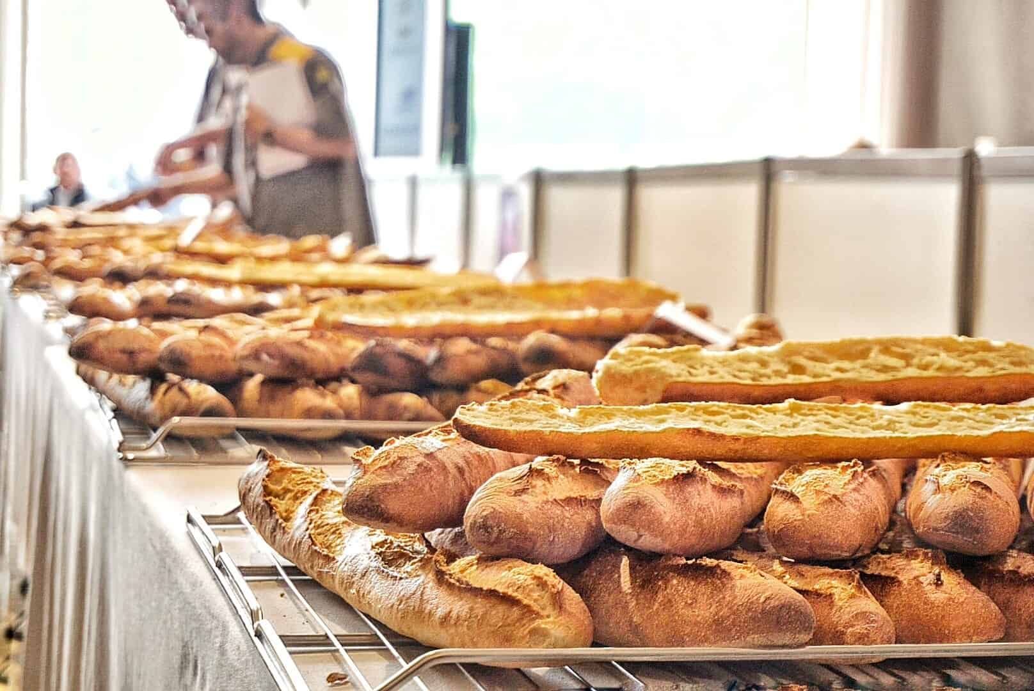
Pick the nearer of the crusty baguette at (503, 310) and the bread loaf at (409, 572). bread loaf
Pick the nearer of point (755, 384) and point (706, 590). point (706, 590)
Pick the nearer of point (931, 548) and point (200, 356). point (931, 548)
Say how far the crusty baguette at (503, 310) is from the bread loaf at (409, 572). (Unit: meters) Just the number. 1.08
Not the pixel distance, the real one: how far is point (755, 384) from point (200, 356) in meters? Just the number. 0.79
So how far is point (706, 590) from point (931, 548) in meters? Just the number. 0.21
